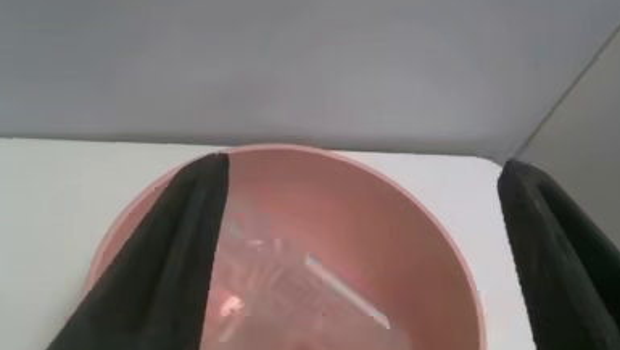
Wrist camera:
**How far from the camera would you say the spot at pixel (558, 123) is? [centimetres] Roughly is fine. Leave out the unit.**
35

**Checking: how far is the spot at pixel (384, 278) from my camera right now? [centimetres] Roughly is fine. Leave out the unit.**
25

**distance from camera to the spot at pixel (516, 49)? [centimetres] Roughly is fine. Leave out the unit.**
29

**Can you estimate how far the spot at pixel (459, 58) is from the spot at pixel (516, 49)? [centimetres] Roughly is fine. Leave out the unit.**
3

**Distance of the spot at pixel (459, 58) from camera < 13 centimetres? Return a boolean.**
false

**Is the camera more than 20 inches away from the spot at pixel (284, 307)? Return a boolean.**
false

